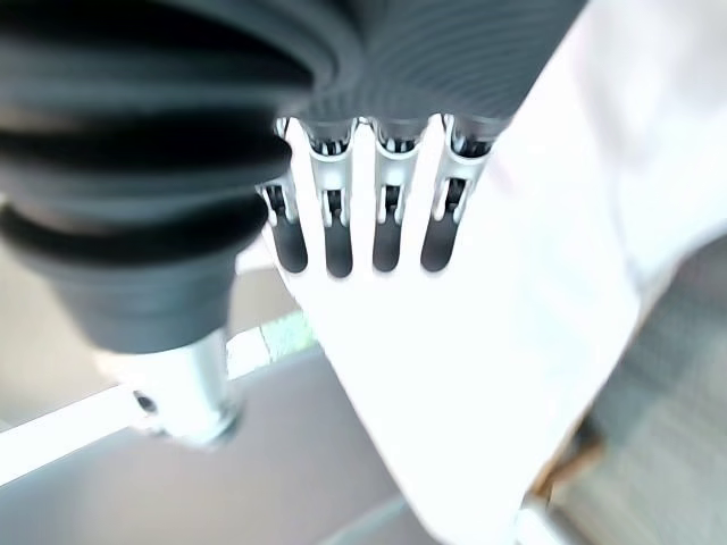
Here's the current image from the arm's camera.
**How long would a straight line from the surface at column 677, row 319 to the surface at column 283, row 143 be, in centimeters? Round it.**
That's roughly 93 centimeters.

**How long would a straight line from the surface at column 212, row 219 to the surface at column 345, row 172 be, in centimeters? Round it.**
That's roughly 6 centimeters.

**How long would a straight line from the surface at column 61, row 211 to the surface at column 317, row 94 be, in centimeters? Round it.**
That's roughly 5 centimeters.

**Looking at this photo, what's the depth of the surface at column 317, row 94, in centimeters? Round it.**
I'd say 7 centimeters.

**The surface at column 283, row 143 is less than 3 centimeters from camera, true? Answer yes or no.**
no

